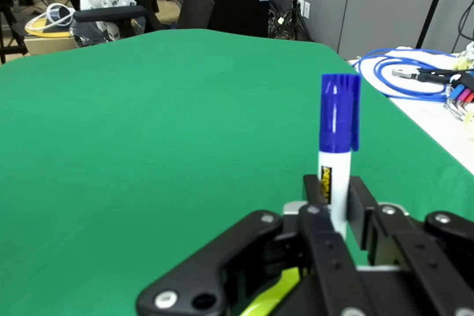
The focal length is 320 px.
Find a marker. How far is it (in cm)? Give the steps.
Position in the image: (339, 84)
Edge pixels: (318, 155), (350, 156)
Size in the image = √((350 - 318)² + (156 - 155)²) = 32 px
Actual size ≈ 1.6 cm
Distance = focal length × actual size / size in the image = 320 × 1.6 / 32 = 16.0 cm
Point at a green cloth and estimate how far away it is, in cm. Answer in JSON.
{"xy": [156, 123], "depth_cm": 49.1}
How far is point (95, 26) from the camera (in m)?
1.316
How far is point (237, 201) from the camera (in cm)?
37.8
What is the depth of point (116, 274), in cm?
29.9
